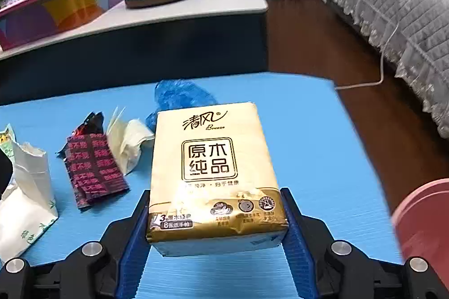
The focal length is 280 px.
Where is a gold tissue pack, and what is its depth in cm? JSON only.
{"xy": [214, 200], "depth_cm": 10.3}
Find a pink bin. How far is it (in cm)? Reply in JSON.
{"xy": [440, 235], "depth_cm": 26.4}
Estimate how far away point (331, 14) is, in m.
1.602
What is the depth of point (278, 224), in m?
0.097
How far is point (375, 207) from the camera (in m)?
0.203
